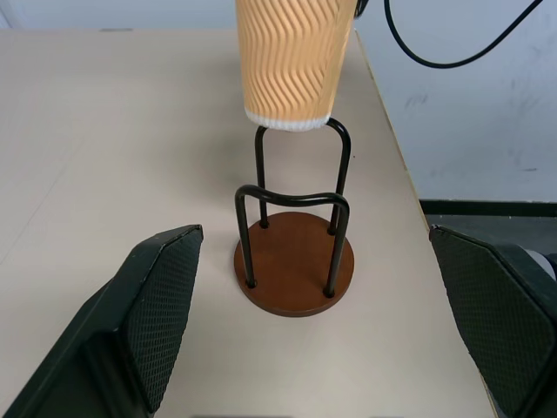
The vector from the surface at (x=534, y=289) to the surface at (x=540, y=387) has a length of 1.7 cm.
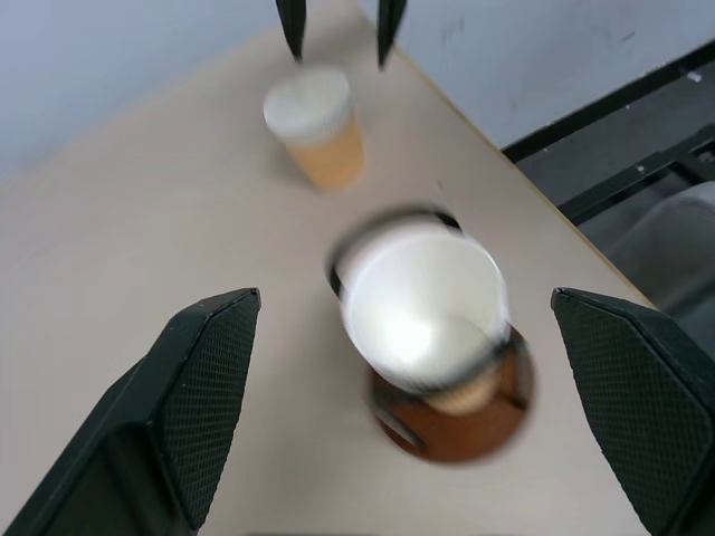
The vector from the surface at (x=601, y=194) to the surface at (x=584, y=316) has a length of 98.6 cm.
